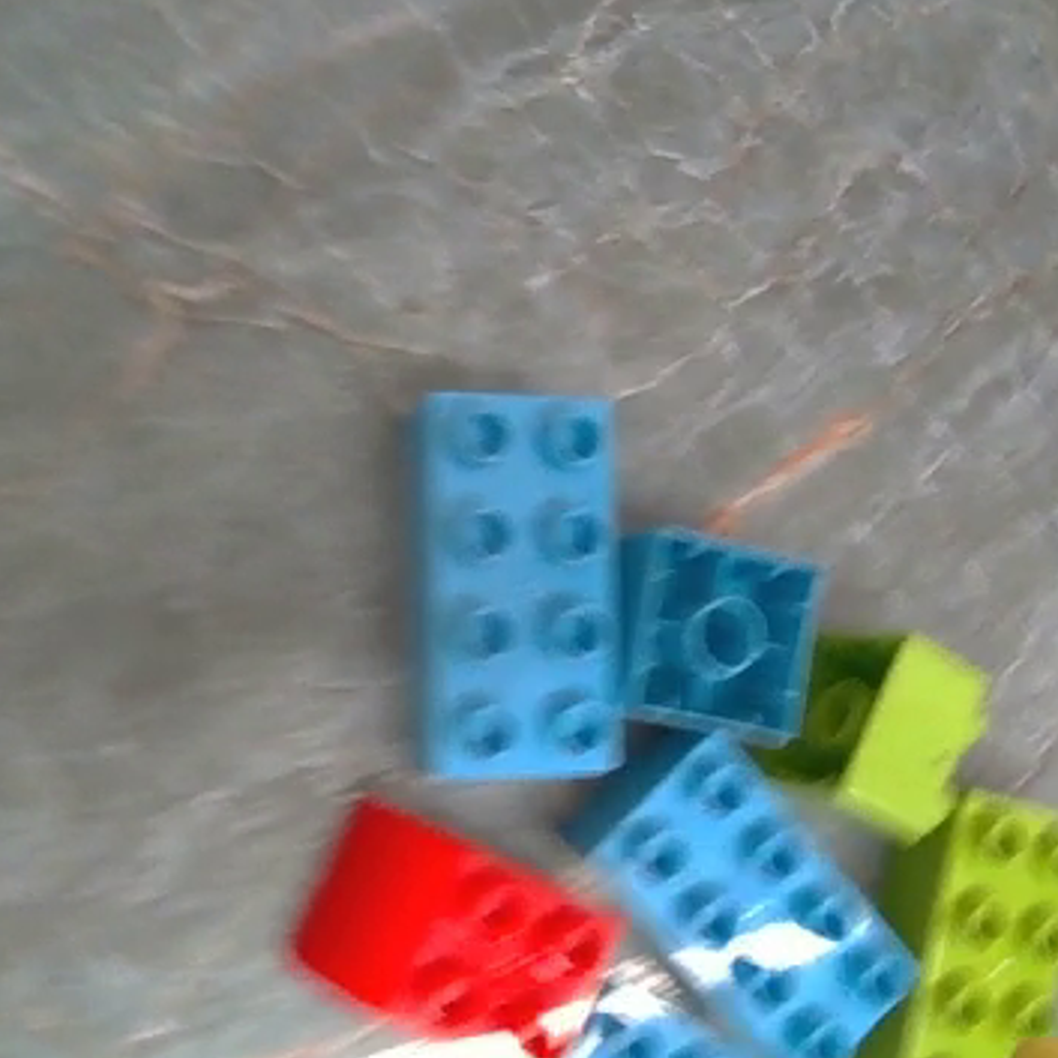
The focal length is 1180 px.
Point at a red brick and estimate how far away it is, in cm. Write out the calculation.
Pixel: (454, 939)
Endpoints: (317, 882), (590, 1012)
Apparent size = √((590 − 317)² + (1012 − 882)²) = 302 px
Real size ≈ 5.1 cm
Depth = focal length × real size ÷ apparent size = 1180 × 5.1 ÷ 302 = 19.9 cm
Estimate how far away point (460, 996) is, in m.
0.194
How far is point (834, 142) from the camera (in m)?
0.234
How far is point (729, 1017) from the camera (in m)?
0.226
